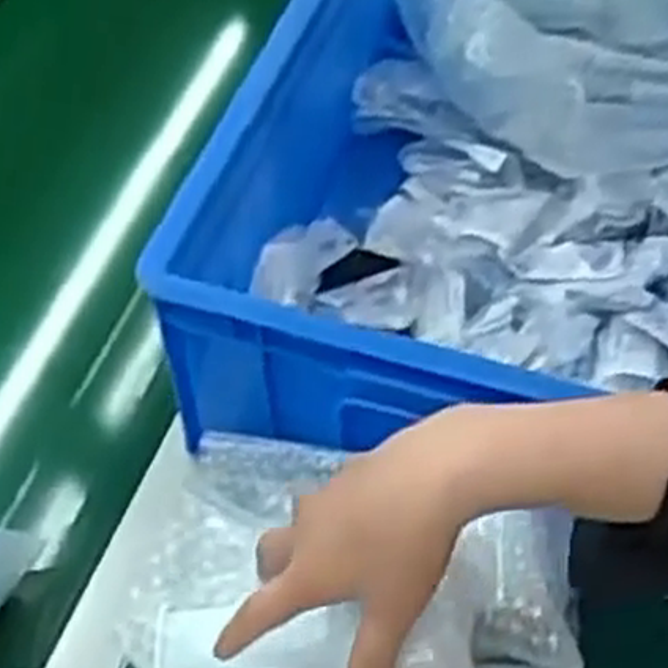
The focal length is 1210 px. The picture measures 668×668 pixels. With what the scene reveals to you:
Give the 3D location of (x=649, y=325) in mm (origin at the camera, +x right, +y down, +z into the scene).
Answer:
(190, -5, 727)

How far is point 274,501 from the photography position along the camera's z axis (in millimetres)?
626

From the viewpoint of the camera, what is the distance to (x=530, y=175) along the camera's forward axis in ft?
2.812

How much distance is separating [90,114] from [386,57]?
92.5 cm

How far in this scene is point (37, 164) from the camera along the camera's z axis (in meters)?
1.601

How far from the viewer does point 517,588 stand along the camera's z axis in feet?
1.799

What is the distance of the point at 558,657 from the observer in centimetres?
53.6

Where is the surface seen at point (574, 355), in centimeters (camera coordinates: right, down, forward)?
(14.5, 1.3, 72.7)

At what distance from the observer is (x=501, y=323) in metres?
0.754

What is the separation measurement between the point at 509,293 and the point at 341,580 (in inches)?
13.73

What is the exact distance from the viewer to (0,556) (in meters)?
0.667

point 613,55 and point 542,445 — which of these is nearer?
point 542,445

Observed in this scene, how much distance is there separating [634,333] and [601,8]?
243 millimetres

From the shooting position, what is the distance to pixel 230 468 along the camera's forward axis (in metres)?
0.641

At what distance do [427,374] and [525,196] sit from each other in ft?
0.932

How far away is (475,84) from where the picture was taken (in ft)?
2.689

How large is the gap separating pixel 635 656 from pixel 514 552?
6.03 inches

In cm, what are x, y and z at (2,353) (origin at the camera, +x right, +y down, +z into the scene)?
(-45.5, 3.0, 169.5)

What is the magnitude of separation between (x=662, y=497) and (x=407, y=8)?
1.594ft
